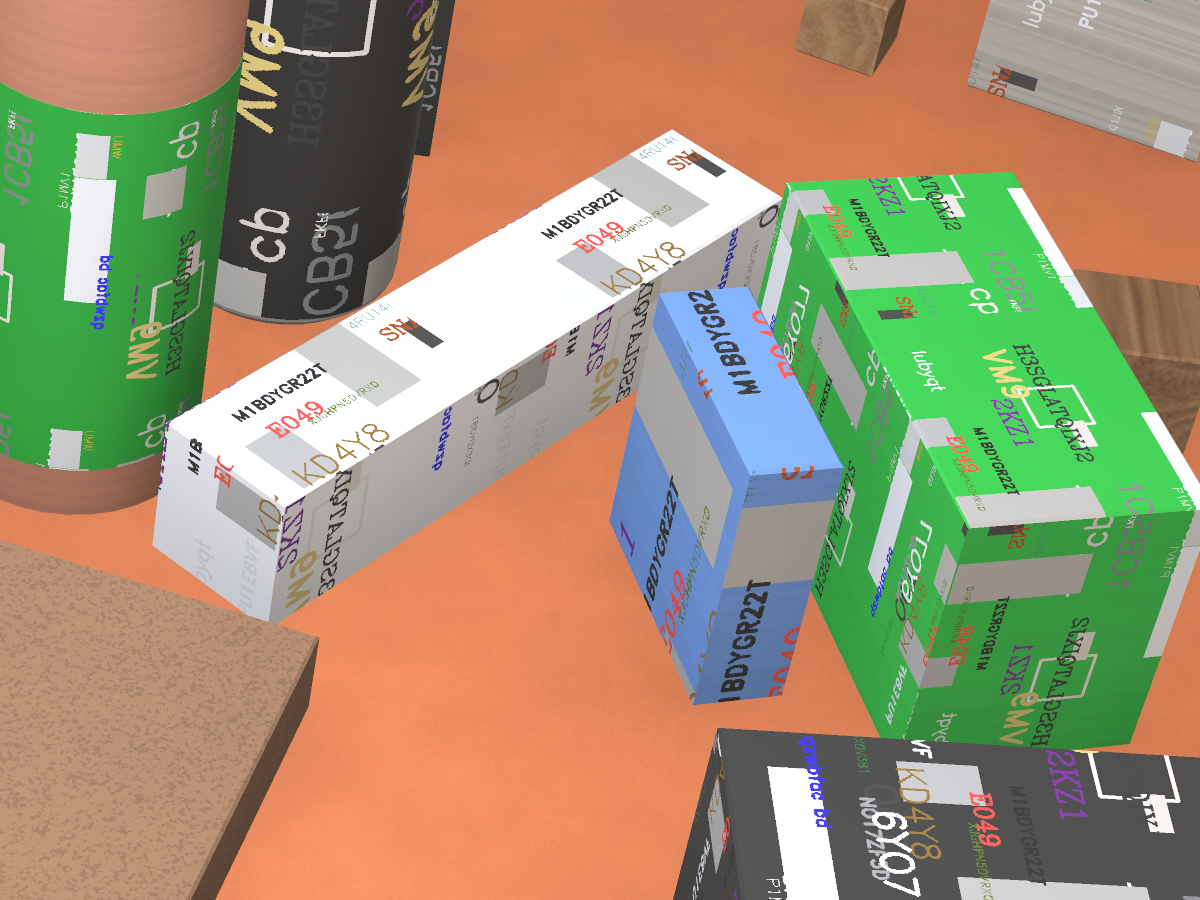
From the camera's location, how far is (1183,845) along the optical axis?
0.815 metres

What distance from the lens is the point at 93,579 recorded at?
873mm

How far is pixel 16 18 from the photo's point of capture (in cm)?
83.5

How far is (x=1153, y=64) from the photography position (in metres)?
1.114

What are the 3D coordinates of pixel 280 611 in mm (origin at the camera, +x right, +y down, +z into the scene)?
(-79, 40, 905)

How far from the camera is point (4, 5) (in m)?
0.836

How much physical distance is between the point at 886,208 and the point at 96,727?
25.0 cm

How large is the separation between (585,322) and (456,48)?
0.609 feet

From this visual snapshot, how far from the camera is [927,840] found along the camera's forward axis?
2.635ft

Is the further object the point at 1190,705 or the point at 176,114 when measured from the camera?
the point at 1190,705

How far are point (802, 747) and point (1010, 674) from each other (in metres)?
0.092

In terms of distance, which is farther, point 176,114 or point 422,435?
point 422,435

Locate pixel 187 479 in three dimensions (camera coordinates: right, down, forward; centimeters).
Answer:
(-10.1, 0.7, 89.9)

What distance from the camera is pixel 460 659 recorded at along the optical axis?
2.982 feet

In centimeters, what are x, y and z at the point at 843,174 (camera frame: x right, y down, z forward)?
(7.3, -8.2, 109.4)

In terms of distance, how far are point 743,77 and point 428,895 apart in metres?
0.362

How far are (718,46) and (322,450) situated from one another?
0.951 feet

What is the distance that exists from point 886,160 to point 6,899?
1.377 ft

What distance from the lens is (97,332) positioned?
88.8cm

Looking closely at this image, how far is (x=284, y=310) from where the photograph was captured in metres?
0.989
